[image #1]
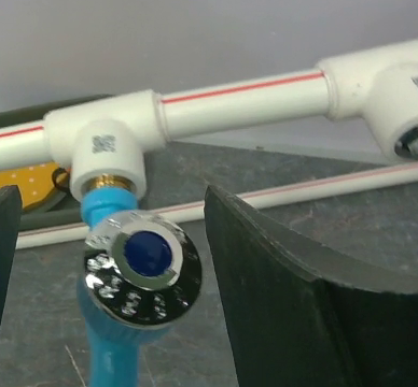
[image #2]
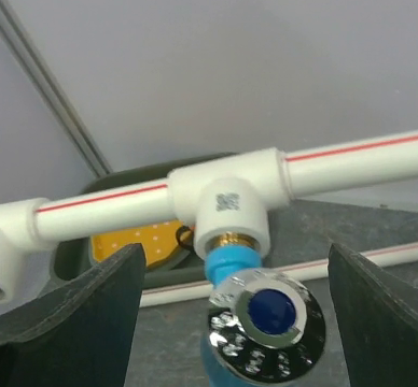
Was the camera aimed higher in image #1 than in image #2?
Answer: No.
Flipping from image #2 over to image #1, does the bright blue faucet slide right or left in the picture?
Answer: Left.
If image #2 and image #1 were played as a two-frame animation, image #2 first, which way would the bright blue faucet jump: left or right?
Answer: Left.
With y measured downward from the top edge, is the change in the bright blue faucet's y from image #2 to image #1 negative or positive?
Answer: Negative.
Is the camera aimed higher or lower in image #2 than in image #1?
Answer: Higher.
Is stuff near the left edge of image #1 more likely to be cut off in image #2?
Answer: No.
